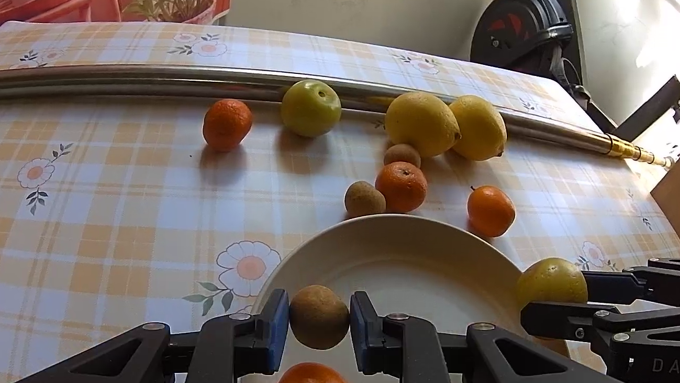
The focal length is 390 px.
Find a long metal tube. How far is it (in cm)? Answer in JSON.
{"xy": [60, 80], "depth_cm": 27.9}
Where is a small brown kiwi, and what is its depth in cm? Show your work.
Pixel: (363, 200)
Edge pixels: (344, 200), (382, 195)
Size in the image = sqrt((382 - 344)^2 + (200 - 195)^2) = 38 px
Actual size: about 2.6 cm
Depth = focal length * actual size / size in the image = 390 * 2.6 / 38 = 26.7 cm
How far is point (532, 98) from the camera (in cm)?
50.6
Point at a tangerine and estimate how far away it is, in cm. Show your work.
Pixel: (226, 125)
Edge pixels: (208, 145), (242, 102)
Size in the image = sqrt((242 - 208)^2 + (145 - 102)^2) = 55 px
Actual size: about 3.9 cm
Depth = focal length * actual size / size in the image = 390 * 3.9 / 55 = 27.7 cm
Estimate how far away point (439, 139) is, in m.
0.303
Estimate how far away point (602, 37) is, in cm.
102.6
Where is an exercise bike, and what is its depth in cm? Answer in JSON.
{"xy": [528, 30], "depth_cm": 107.1}
